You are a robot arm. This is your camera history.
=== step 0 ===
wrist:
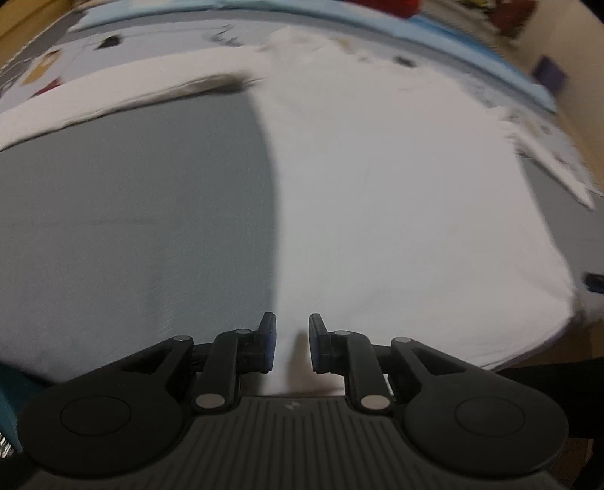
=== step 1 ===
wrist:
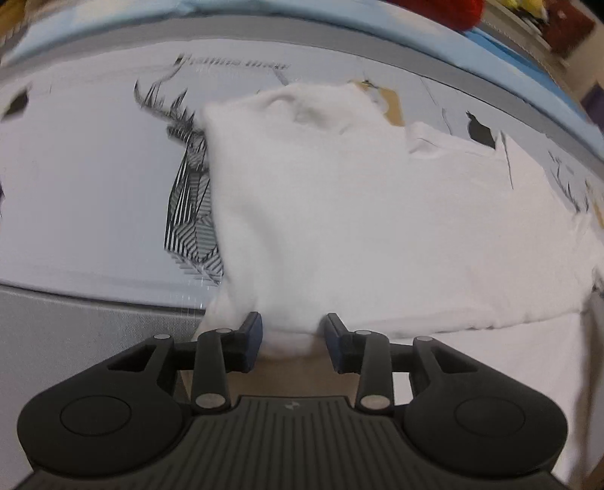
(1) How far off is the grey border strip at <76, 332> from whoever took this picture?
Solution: 13.9 cm
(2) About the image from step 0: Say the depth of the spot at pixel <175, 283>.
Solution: 20.3 cm
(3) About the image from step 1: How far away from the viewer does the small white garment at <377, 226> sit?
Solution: 19.7 cm
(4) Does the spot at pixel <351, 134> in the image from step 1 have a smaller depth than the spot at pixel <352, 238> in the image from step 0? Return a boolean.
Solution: True
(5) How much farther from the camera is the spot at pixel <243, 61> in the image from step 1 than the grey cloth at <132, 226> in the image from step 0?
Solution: 3.6 cm
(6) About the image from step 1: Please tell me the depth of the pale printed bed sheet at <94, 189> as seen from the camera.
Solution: 17.4 cm
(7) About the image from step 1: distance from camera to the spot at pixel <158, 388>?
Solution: 6.1 cm
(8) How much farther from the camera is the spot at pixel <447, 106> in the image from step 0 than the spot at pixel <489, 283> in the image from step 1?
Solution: 21.2 cm
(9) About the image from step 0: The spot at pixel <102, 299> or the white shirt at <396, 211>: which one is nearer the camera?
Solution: The spot at pixel <102, 299>
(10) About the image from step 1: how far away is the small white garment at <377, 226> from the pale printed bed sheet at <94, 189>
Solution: 21.8 cm
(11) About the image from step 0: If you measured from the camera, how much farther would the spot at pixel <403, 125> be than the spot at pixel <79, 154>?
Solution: 10.8 cm
